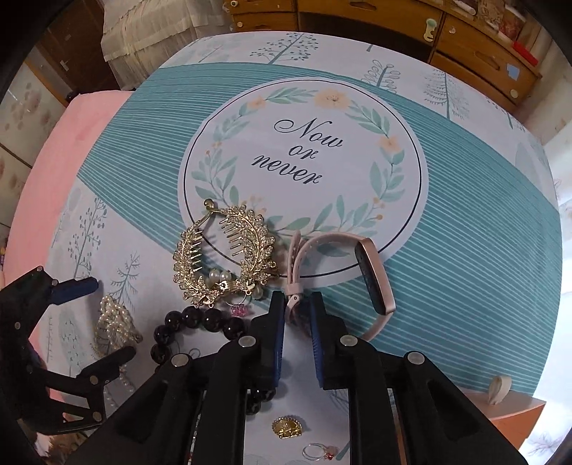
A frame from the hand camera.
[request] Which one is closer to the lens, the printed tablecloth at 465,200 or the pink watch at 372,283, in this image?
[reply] The pink watch.
